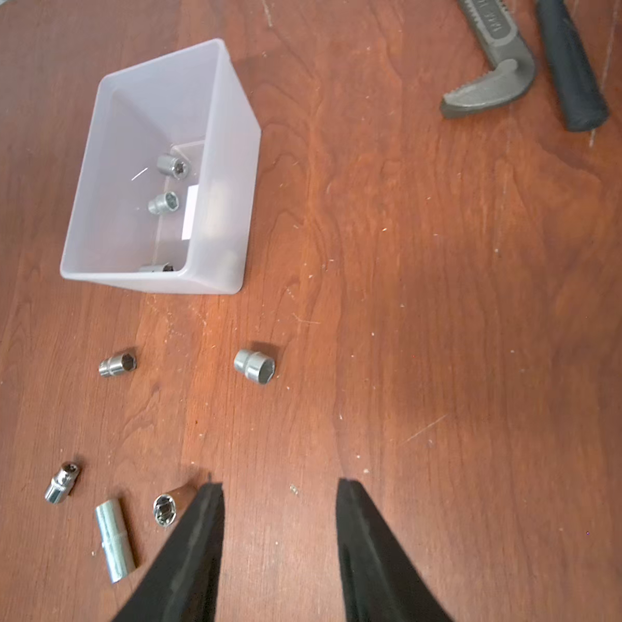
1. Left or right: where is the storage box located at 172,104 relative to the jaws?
Left
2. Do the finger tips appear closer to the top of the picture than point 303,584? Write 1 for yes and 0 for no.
1
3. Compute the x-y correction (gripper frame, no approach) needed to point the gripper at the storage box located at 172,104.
Left: 8.9 centimetres, up: 9.7 centimetres
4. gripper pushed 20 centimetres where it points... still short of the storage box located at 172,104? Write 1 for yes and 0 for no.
1
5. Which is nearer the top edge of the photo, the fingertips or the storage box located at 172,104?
The storage box located at 172,104
